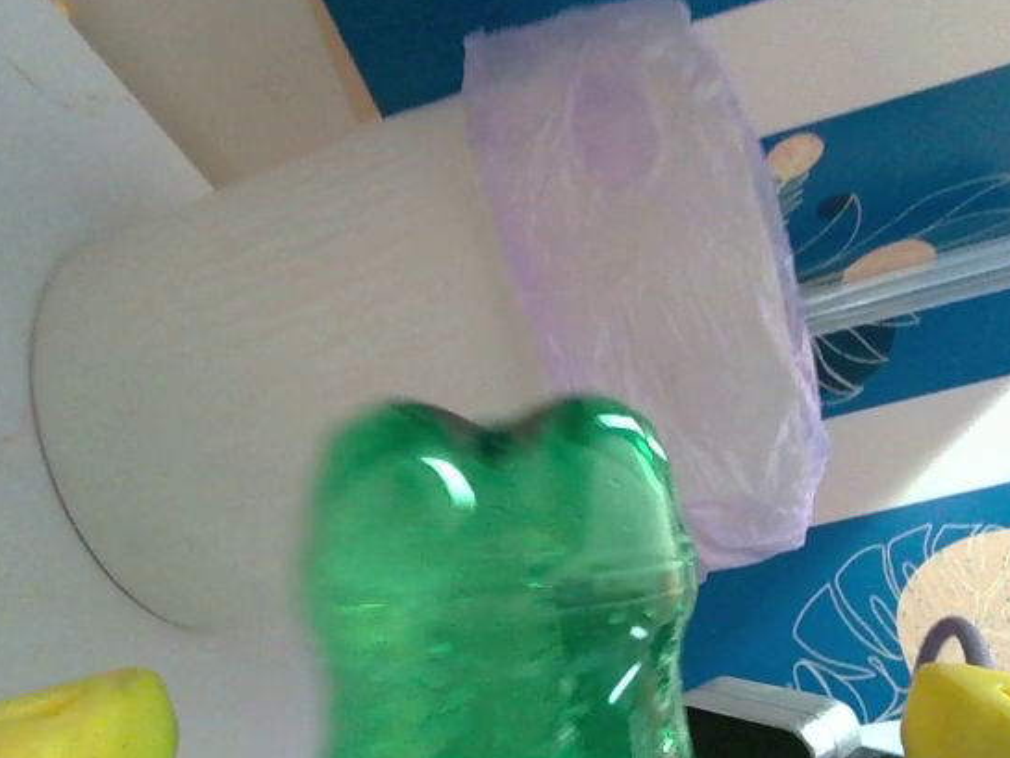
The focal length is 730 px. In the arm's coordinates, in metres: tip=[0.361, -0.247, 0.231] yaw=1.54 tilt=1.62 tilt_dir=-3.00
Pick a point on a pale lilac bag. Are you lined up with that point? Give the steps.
Pale lilac bag: at (655, 265)
Going straight down, the gripper lands: left of the image
Gap right in the image ≈ -0.034 m, ignoring height (the point only appears right of the landing spot because of the viewpoint)
Gap up in the image ≈ 0.168 m
Image right, in the arm's axes = (cos(yaw), sin(yaw)) = (cos(1.54), sin(1.54)) = (0.031, 1.000)
Image up, in the arm's axes = (-sin(yaw), cos(yaw)) = (-1.000, 0.031)
Move = gap right · image right + gap up · image up = -0.034 · (0.031, 1.000) + 0.168 · (-1.000, 0.031) = (-0.169, -0.029) m
Goal = tip + move = (0.361, -0.247) + (-0.169, -0.029) = (0.192, -0.276) m
Distance to move = √((-0.169)² + (-0.029)²) = 0.171 m
Lined up (within 0.02 m)? 0.171 ≥ 0.02, so no
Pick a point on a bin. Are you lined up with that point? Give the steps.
Bin: at (262, 397)
Going straight down, the gripper lands: left of the image
Gap right in the image ≈ -0.027 m, ignoring height (the point only appears right of the landing spot because of the viewpoint)
Gap up in the image ≈ 0.191 m
Image right, in the arm's axes = (cos(yaw), sin(yaw)) = (cos(1.54), sin(1.54)) = (0.031, 1.000)
Image up, in the arm's axes = (-sin(yaw), cos(yaw)) = (-1.000, 0.031)
Move = gap right · image right + gap up · image up = -0.027 · (0.031, 1.000) + 0.191 · (-1.000, 0.031) = (-0.192, -0.021) m
Goal = tip + move = (0.361, -0.247) + (-0.192, -0.021) = (0.169, -0.268) m
Distance to move = √((-0.192)² + (-0.021)²) = 0.193 m
Lined up (within 0.02 m)? 0.193 ≥ 0.02, so no
